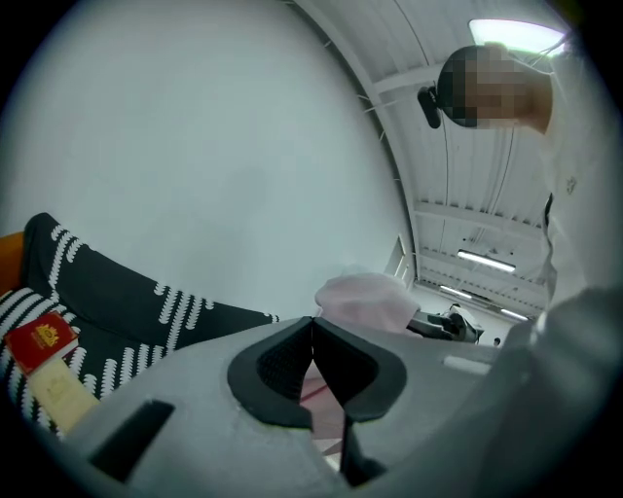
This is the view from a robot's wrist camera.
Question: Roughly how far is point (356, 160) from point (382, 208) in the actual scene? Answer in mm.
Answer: About 809 mm, straight-line.

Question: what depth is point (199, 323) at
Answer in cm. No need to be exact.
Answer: It's roughly 59 cm from the lens.

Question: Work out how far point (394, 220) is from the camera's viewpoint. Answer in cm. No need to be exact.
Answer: That's 222 cm.

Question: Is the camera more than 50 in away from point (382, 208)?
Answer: yep

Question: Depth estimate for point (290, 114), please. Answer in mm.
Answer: It's about 731 mm away.

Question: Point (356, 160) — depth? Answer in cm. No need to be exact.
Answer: It's about 124 cm away.

